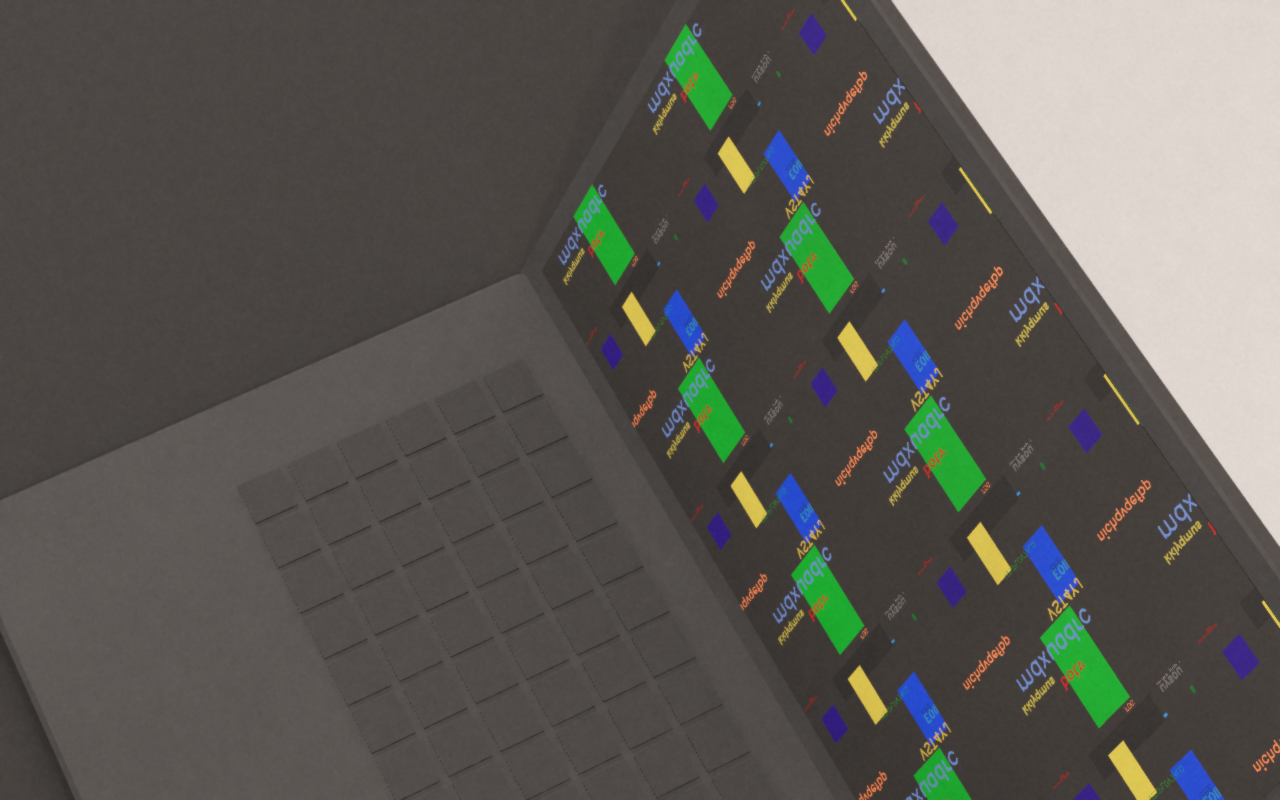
Query: Let me know the depth of point (348, 315). In m, please. Roughly is fine.
Result: Roughly 0.96 m.
Query: From the camera, how far is point (310, 563) (m)? Roughly is fine.
Result: Somewhere near 0.90 m.
Query: Is point (565, 3) at a shallower depth than point (825, 507)? Return a boolean.
Result: false
Query: i need the depth for point (932, 318)
In m, please. Roughly is fine.
Result: Depth: 0.79 m.
Query: What depth would a depth sensor at the camera report for point (945, 741) (m)? Roughly is fine.
Result: Roughly 0.81 m.
Query: Using depth, how far is point (945, 741) from point (932, 318) (m)? Roughly is fine.
Result: 0.13 m or so.
Query: Please report the distance between the lens and point (1149, 481). In m, please. Roughly is fine.
Result: Maybe 0.73 m.
